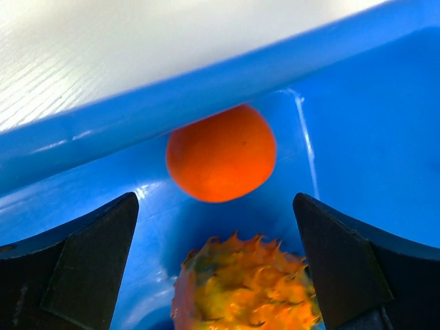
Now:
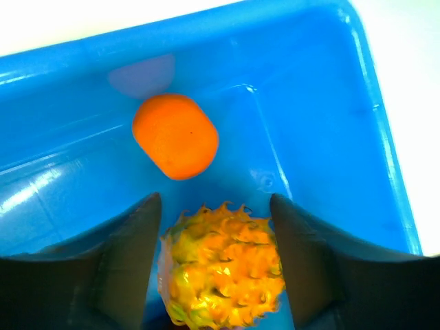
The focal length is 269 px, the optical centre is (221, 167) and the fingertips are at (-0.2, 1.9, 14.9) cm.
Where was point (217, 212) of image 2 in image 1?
[251, 252]
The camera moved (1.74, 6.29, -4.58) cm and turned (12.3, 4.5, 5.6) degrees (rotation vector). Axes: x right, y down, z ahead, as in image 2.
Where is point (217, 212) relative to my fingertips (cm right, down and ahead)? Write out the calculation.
Match in image 1: (251, 252)
Lens distortion: small
Without the rotation = (251, 252) rotated by (-12.3, -4.5, -5.6) degrees = (243, 318)
Disparity in y = 318 − 212 = 106 px
Pixels from centre = 318 − 167 = 151 px
Depth = (focal length × move down − pixels from centre × move ahead) ÷ disparity = (269 × 6.29 − 151 × (-4.58)) ÷ 106 = (1692.01 − (-691.58)) ÷ 106 = 2383.59 ÷ 106 = 22.5 cm
Right of the camera = (x − centre x) × depth ÷ focal length = (217 − 221) × 22.5 ÷ 269 = -0.3 cm
Down from the camera = (y − centre y) × depth ÷ focal length = (212 − 167) × 22.5 ÷ 269 = 3.8 cm
From the fingertips = (right, down, depth) − fingertips = (-0.3, 3.8, 22.5) − (-0.2, 1.9, 14.9) = (-0.1, 1.9, 7.6) cm
Between the fingers? no
